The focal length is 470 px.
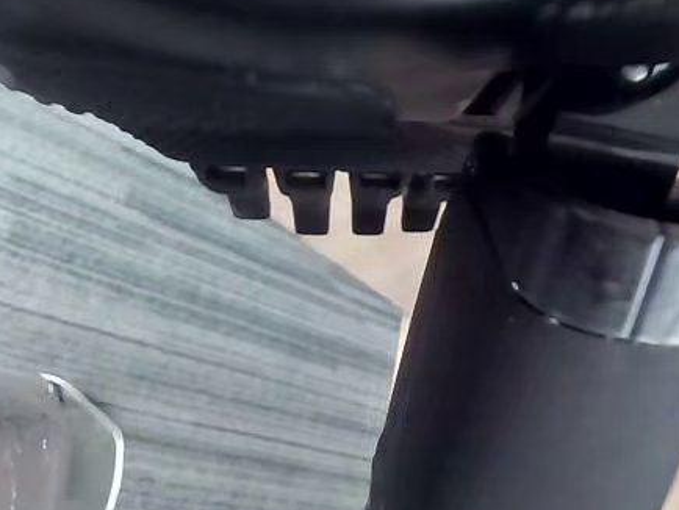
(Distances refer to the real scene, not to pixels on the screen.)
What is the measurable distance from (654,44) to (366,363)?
0.587 m

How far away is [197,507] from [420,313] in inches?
19.59

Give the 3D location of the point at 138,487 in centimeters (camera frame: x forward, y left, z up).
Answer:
(44.3, 18.9, -22.0)

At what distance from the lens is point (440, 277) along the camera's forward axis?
0.049 metres

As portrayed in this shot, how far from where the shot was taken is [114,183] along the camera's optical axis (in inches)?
20.47

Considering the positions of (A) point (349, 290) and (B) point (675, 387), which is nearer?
(B) point (675, 387)

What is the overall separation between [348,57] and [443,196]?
3.28 inches

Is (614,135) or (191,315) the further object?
(191,315)

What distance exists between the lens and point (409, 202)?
0.132 m

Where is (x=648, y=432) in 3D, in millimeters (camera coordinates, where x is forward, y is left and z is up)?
(39, -28, -16)

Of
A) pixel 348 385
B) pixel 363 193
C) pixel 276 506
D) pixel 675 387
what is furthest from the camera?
pixel 348 385

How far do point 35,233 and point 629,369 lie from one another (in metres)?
0.531

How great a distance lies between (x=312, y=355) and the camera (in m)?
0.570

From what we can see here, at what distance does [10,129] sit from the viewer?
489 millimetres

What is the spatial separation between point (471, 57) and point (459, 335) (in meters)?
0.026

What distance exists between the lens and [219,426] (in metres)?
0.493

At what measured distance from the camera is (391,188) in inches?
4.86

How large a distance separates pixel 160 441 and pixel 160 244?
203 mm

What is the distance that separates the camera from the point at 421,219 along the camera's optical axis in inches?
5.43

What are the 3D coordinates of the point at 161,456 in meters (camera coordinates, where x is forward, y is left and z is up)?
(0.460, 0.173, -0.197)

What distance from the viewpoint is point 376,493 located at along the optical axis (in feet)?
0.195

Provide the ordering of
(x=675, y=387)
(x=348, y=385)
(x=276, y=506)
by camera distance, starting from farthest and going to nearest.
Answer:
(x=348, y=385), (x=276, y=506), (x=675, y=387)
